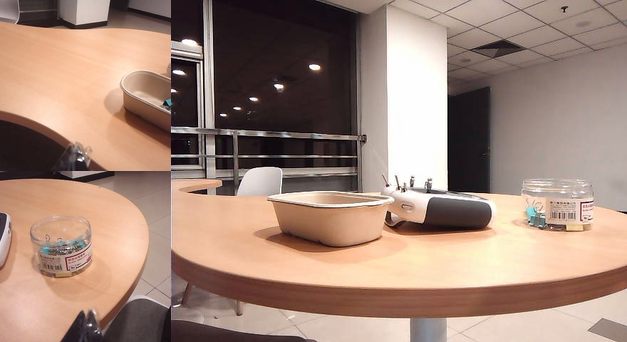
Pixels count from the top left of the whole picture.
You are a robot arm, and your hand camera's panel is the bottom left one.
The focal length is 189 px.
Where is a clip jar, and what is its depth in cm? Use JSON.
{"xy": [61, 246], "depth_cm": 28.0}
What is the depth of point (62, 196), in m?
0.616
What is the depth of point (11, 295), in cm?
27.7
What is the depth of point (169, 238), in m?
1.731
